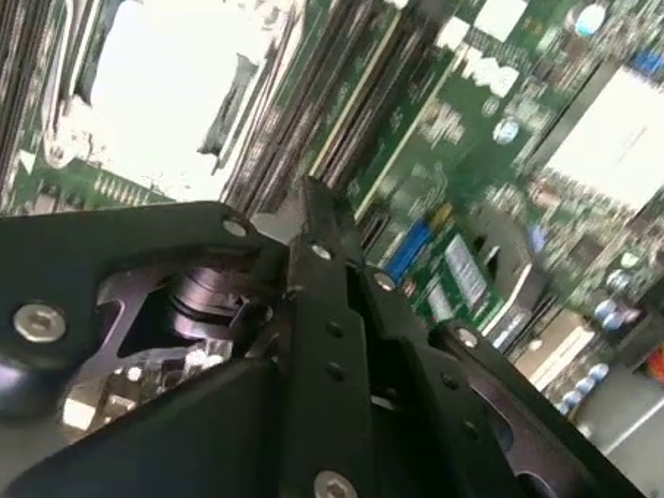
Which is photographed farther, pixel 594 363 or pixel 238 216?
pixel 594 363

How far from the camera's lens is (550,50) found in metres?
0.207

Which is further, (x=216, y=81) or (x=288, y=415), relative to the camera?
(x=216, y=81)

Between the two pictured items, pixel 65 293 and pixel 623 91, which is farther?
pixel 623 91

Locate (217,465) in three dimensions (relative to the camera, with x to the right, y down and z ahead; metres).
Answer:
(-0.014, 0.026, 0.070)

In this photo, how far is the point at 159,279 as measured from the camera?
0.105 metres

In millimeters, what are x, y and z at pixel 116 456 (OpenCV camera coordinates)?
(-25, 24, 64)

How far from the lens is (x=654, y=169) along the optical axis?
21.9cm

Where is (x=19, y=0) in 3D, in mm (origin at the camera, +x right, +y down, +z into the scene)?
(-105, -84, 184)

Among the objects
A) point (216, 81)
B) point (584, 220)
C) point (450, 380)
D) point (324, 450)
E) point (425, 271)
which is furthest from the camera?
point (584, 220)

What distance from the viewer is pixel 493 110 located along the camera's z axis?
0.217 m

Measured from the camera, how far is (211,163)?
216mm

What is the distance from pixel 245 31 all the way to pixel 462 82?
0.259ft

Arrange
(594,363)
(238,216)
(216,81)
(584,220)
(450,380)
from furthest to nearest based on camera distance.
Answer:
1. (594,363)
2. (584,220)
3. (216,81)
4. (238,216)
5. (450,380)

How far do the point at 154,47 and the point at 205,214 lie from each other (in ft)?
0.333

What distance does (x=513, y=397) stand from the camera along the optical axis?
11.3 cm

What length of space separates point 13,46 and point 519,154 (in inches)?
7.43

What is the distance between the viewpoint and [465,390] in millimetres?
99

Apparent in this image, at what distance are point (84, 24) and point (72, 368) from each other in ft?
0.516

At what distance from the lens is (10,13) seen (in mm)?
185

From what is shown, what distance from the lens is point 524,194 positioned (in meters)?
0.235
